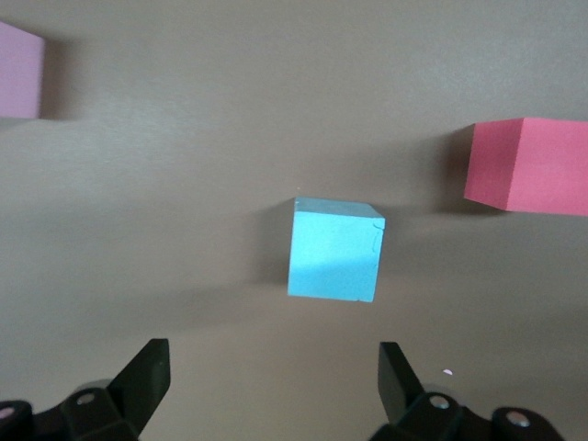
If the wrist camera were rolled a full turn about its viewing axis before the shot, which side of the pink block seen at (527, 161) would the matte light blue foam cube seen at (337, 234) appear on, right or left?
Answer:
left
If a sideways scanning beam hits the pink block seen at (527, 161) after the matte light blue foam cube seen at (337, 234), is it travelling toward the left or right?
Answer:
right
